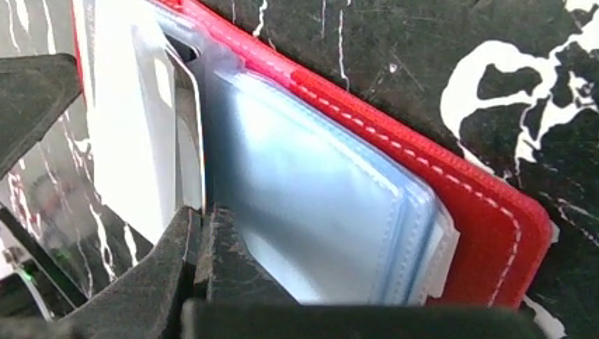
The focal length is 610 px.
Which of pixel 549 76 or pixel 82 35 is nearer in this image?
pixel 549 76

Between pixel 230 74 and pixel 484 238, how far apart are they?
0.064m

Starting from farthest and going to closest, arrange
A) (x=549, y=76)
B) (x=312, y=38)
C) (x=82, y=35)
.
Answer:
(x=82, y=35), (x=312, y=38), (x=549, y=76)

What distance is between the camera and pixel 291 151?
0.128m

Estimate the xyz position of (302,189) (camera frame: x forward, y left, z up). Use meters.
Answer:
(0.129, 0.000, -0.004)

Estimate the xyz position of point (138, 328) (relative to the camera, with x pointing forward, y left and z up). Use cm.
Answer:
(7.4, 2.0, -2.0)

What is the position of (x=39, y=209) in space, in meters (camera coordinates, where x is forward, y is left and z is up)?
(0.376, 0.167, -0.026)

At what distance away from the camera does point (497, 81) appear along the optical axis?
0.098 m

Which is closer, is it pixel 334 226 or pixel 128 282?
pixel 128 282

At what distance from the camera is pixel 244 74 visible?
0.445ft

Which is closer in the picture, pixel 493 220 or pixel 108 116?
pixel 493 220

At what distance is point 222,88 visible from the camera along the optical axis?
0.454ft

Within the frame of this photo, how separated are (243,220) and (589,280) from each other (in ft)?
0.252

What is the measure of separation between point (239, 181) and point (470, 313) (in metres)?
0.113

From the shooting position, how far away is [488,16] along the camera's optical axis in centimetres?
9.4

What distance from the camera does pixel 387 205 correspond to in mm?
113

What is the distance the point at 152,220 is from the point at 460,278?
0.349 feet

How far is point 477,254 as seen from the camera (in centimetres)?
11.1

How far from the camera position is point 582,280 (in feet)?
0.335

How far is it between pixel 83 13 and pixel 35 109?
4.4 centimetres

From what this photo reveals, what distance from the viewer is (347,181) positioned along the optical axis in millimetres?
119

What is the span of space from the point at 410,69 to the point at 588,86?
30mm

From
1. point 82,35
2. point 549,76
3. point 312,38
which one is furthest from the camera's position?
point 82,35
